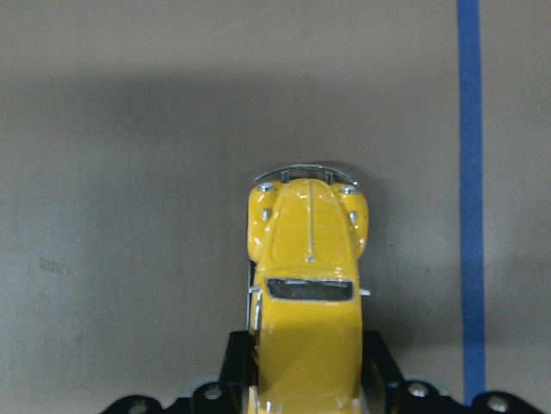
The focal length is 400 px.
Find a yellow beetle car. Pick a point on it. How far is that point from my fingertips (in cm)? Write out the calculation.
Where the fingertips would meet: pixel (308, 351), depth ≈ 16.0 cm
Yellow beetle car: pixel (306, 230), depth ≈ 14.6 cm
Forward = object depth − fingertip depth = 14.6 − 16.0 = -1.4 cm
Right of the fingertips ≈ -0.2 cm
Down from the fingertips ≈ -5.0 cm
Total distance = √(forward² + right² + down²) = √((-1.4)² + (-0.2)² + (-5.0)²) = 5.2 cm
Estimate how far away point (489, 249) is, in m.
0.18
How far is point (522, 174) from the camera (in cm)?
18.3
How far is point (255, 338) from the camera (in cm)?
14.1
